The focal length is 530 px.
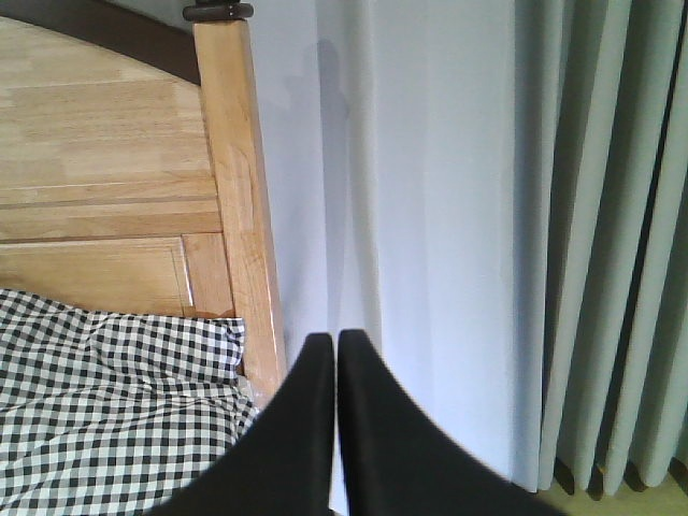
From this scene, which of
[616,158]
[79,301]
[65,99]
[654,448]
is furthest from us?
[654,448]

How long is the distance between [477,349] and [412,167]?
0.337 m

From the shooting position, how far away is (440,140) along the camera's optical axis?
0.848 m

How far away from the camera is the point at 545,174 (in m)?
0.912

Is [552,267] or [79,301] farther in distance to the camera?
[552,267]

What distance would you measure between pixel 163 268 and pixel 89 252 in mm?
114

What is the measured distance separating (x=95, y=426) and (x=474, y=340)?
59.7 centimetres

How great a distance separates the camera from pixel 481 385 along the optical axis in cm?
93.5

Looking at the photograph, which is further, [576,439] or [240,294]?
[576,439]

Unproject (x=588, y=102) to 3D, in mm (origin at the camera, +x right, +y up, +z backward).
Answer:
(419, 217, -881)

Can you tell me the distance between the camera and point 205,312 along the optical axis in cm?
85.0

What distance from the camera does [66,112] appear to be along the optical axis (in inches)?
29.56

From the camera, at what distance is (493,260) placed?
2.886ft

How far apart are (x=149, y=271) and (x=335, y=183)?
330 millimetres

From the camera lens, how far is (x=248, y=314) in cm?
83.4

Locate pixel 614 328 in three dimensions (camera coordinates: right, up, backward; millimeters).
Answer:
(534, -178, -1020)

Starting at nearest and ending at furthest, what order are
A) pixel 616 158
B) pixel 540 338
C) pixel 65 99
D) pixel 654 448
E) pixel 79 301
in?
1. pixel 65 99
2. pixel 79 301
3. pixel 616 158
4. pixel 540 338
5. pixel 654 448

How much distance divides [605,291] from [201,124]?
0.791 metres

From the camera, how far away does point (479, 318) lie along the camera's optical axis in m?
0.907

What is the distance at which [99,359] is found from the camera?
0.785 meters

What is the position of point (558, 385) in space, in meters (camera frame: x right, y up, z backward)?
(0.446, -0.298, -1.062)

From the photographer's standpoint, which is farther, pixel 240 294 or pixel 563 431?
pixel 563 431

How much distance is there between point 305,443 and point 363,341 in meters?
0.038
